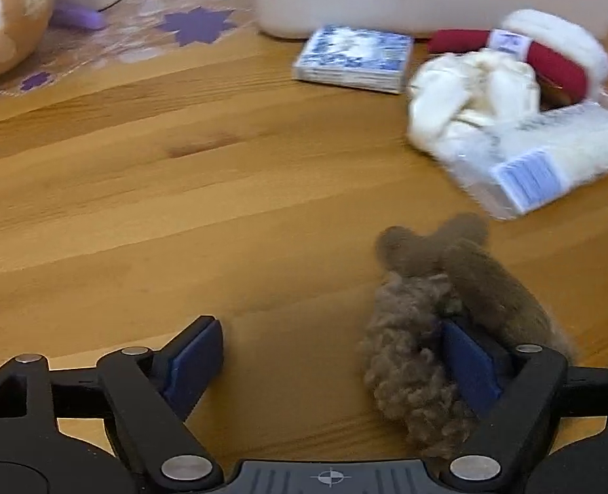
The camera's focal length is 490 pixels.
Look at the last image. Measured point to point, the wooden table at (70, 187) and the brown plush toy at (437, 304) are nineteen centimetres apart.
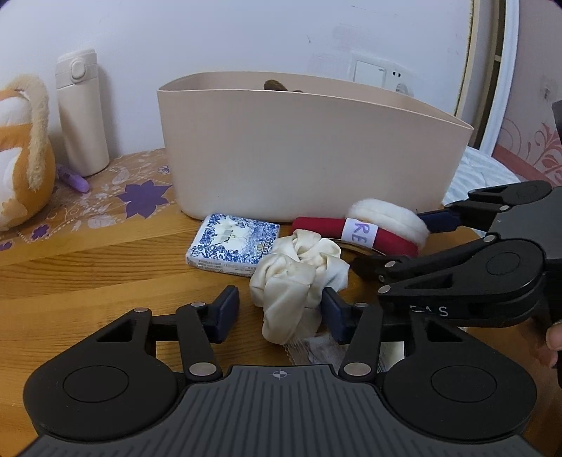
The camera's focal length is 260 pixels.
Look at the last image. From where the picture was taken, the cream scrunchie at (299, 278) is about thirteen centimetres away.
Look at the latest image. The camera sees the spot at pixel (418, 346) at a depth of seven centimetres.
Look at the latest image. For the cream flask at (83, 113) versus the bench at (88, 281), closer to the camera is the bench.
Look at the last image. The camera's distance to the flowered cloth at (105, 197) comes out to twenty-five centimetres.
